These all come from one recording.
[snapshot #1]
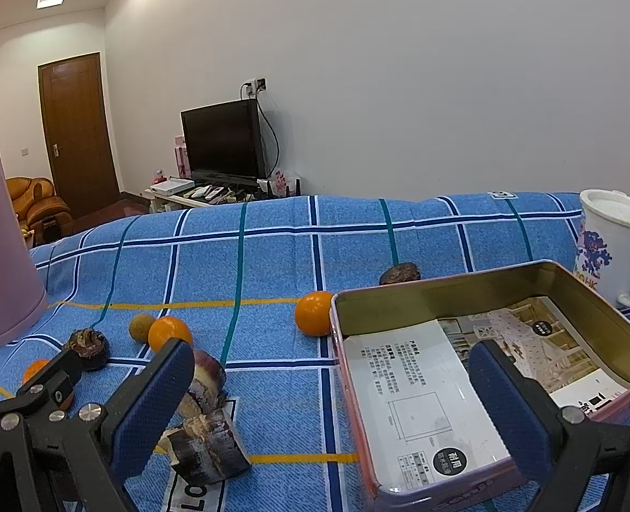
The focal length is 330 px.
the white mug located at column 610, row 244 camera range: 21.1 centimetres
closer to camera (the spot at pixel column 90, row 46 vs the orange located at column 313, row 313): the orange located at column 313, row 313
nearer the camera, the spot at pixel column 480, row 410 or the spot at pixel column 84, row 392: the spot at pixel column 480, row 410
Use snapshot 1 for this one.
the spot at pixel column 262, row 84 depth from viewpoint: 166.7 centimetres
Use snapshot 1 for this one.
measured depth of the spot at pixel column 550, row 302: 24.8 centimetres
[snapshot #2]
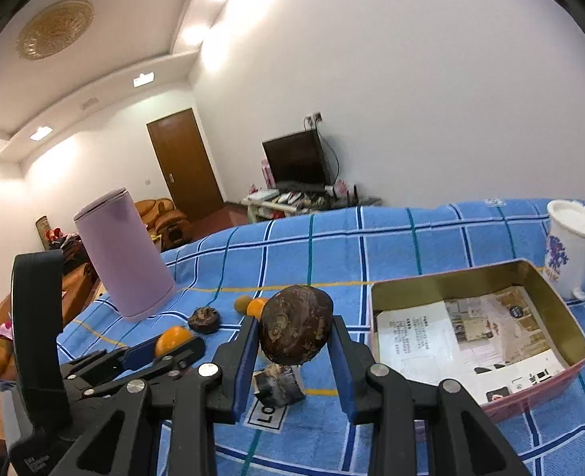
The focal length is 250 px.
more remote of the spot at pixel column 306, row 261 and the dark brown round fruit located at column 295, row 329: the spot at pixel column 306, row 261
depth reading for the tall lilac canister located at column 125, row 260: 35.4 centimetres
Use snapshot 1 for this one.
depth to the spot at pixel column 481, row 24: 87.0 centimetres
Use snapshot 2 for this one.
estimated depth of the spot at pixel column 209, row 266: 44.0 centimetres
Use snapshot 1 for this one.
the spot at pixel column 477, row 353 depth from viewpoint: 9.9 centimetres
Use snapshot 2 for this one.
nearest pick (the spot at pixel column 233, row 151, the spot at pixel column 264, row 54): the spot at pixel column 264, row 54
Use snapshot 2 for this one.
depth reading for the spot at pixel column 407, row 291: 23.8 centimetres
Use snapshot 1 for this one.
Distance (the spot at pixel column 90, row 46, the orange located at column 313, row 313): 481.1 centimetres
